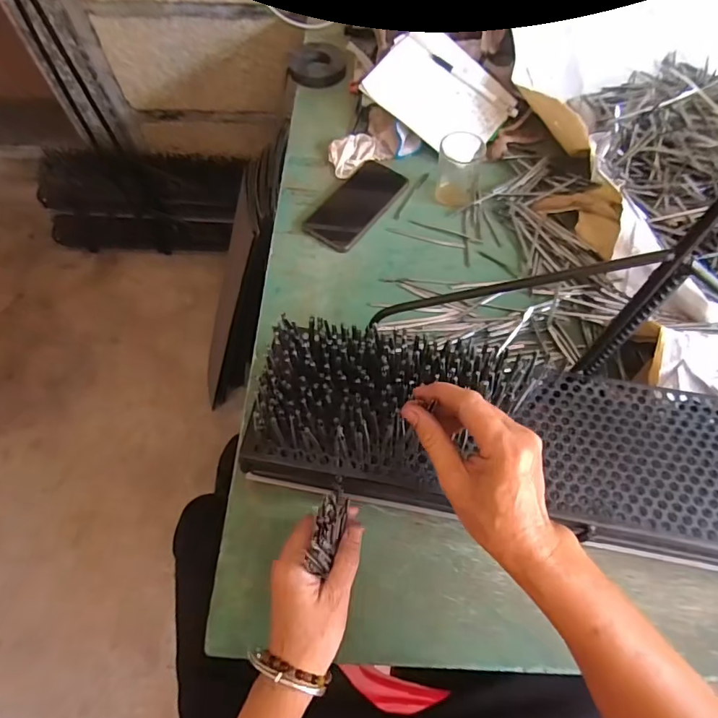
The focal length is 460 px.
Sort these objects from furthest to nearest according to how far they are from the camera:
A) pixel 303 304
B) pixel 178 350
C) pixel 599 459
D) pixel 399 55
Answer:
pixel 178 350
pixel 399 55
pixel 303 304
pixel 599 459

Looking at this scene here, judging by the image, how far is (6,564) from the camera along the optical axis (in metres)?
1.013

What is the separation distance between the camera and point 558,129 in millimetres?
650

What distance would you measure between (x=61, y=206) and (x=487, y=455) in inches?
55.77

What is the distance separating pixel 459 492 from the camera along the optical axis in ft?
0.986

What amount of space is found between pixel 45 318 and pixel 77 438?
0.377 metres

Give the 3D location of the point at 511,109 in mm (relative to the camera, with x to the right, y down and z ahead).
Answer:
(241, -394, 725)

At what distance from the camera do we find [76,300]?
1270mm

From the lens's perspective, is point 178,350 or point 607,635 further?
point 178,350

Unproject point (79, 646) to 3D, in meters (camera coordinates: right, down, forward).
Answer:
(-0.571, 0.589, 0.940)

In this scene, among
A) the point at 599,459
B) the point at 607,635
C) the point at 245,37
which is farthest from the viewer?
the point at 245,37

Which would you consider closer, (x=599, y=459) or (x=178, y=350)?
(x=599, y=459)

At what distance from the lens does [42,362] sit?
121.2 centimetres

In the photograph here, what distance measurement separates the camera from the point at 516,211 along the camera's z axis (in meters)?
0.642

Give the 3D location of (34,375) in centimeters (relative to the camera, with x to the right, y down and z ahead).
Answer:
(-84.6, 4.4, 119.8)

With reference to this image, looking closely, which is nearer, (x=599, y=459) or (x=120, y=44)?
(x=599, y=459)

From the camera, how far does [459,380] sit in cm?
39.0

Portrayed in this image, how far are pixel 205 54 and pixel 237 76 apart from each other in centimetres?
7.5

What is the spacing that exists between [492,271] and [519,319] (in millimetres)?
85

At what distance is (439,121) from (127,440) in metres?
0.971

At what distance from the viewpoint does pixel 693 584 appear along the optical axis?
1.423ft

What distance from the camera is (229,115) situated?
1.153 metres

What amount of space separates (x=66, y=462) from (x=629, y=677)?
1189 millimetres
